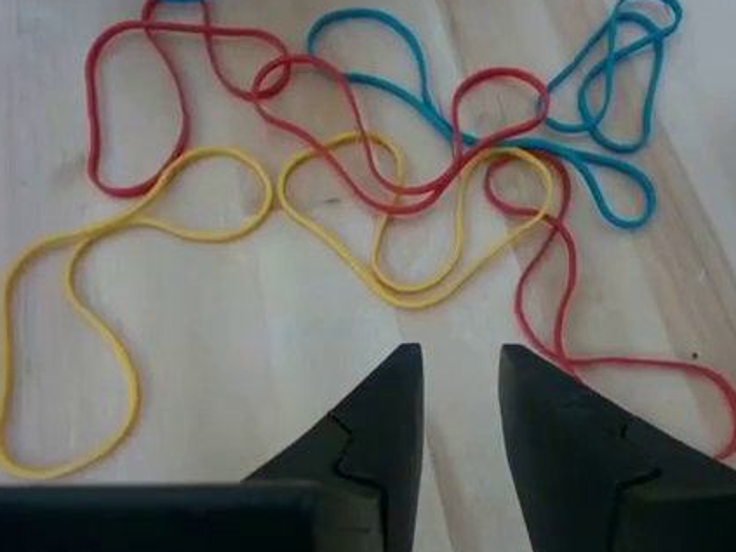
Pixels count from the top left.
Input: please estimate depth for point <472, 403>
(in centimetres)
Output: The depth is 17.9 cm.
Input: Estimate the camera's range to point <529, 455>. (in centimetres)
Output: Estimated at 8.3 cm.
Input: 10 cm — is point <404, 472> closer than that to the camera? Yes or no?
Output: yes
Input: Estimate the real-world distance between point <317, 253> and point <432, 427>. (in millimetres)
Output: Around 69 mm.
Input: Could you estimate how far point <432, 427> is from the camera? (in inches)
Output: The depth is 7.0 in.
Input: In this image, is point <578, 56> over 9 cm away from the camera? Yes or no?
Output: yes
